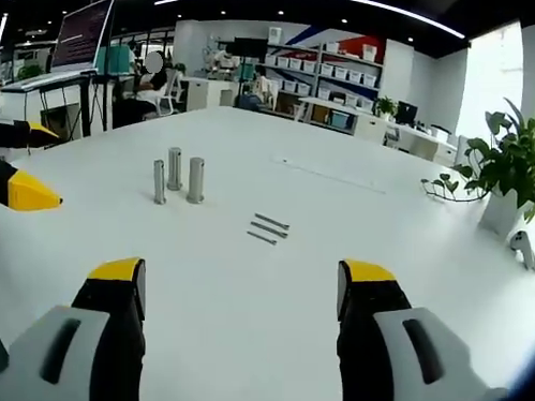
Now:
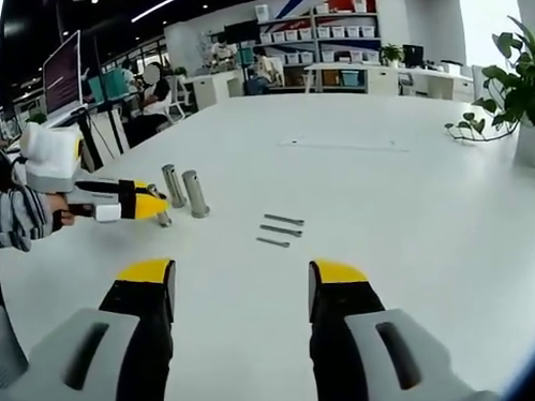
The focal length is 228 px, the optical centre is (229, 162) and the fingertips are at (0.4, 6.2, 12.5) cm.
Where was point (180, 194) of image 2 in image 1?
[178, 178]
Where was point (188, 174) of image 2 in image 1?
[195, 160]
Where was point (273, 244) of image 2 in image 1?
[262, 240]
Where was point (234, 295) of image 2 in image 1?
[223, 276]
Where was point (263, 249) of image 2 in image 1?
[252, 243]
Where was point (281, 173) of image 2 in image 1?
[272, 183]
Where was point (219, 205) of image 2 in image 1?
[214, 196]
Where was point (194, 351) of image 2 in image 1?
[178, 328]
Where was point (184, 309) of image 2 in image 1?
[175, 280]
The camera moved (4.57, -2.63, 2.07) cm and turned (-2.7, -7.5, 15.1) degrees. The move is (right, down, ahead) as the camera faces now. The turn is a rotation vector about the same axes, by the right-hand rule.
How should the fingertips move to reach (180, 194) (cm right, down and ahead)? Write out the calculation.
Same point in image 1: (178, 178)
Lens distortion: small
Corrected for the turn = (178, 178) rotated by (2.7, 7.5, -15.1) degrees = (213, 176)
Parallax in x = 213 - 180 = 33 px
Pixels from centre = 213 - 229 = -16 px
Depth = (focal length × move right - pixels from centre × move ahead) / parallax = (228 × 4.57 - (-16) × 2.07) / 33 = (1041.96 - (-33.12)) / 33 = 1075.08 / 33 = 32.6 cm
Right of the camera ≈ -7.1 cm
Down from the camera ≈ 4.7 cm
Offset = (right, down, depth) - fingertips = (-7.1, 4.7, 32.6) - (0.4, 6.2, 12.5) = (-7.5, -1.5, 20.1) cm
Is that point where the fingertips would close? no
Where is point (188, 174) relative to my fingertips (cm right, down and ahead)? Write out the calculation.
Same point in image 1: (195, 160)
Lens distortion: small
Corrected for the turn = (195, 160) rotated by (2.7, 7.5, -15.1) degrees = (224, 154)
Parallax in x = 224 - 188 = 36 px
Pixels from centre = 224 - 229 = -5 px
Depth = (focal length × move right - pixels from centre × move ahead) / parallax = (228 × 4.57 - (-5) × 2.07) / 36 = (1041.96 - (-10.35)) / 36 = 1052.31 / 36 = 29.2 cm
Right of the camera = (x - centre x) × depth / focal length = (188 - 229) × 29.2 / 228 = -5.3 cm
Down from the camera = (y - centre y) × depth / focal length = (174 - 162) × 29.2 / 228 = 1.5 cm
Offset = (right, down, depth) - fingertips = (-5.3, 1.5, 29.2) - (0.4, 6.2, 12.5) = (-5.7, -4.7, 16.7) cm
Is that point where the fingertips would close? no
